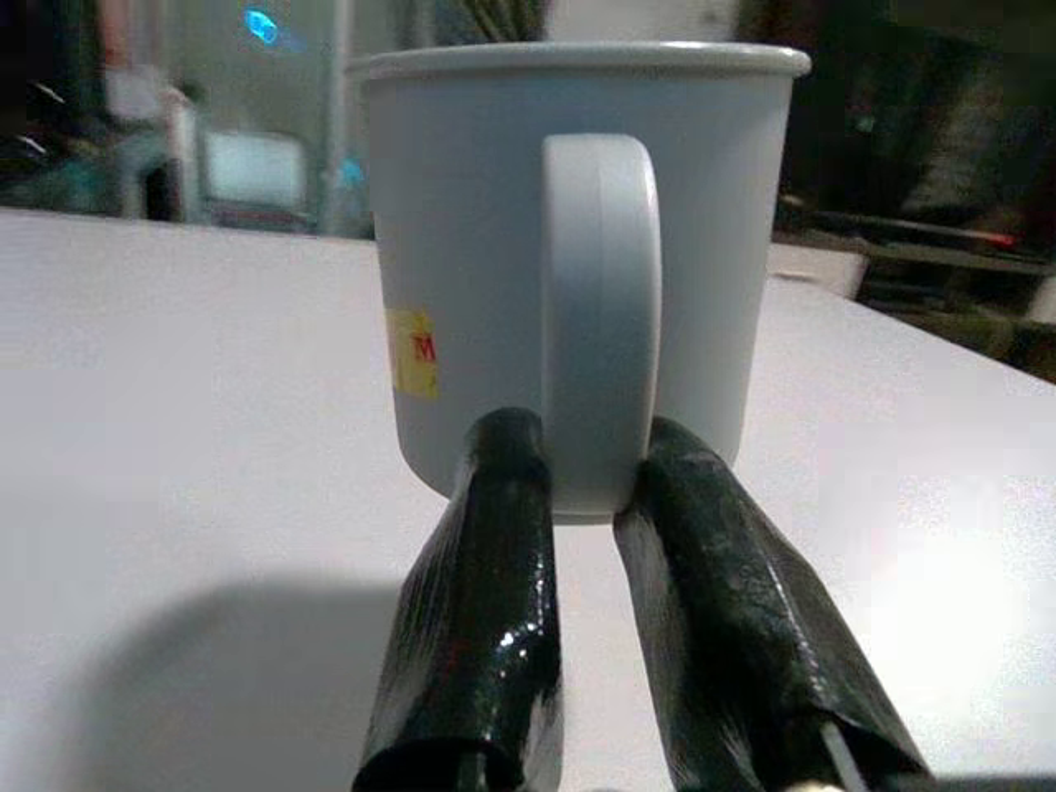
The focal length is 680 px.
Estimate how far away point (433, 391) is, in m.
0.130
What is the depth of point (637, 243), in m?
0.079
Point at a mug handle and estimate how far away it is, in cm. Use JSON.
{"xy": [598, 314], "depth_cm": 7.8}
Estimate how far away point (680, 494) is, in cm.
7.6
